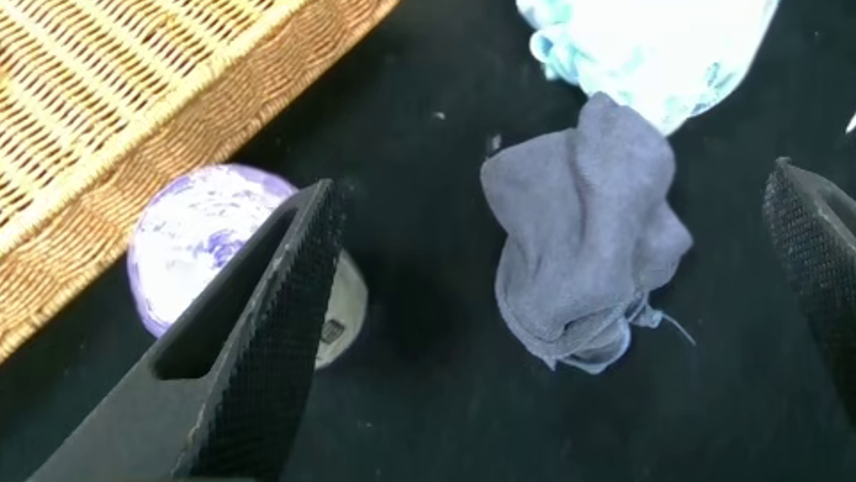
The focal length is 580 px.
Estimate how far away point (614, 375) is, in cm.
29.2
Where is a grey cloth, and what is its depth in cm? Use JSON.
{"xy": [575, 184], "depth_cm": 27.2}
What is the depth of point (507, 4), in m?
0.355
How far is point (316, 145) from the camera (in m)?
0.312
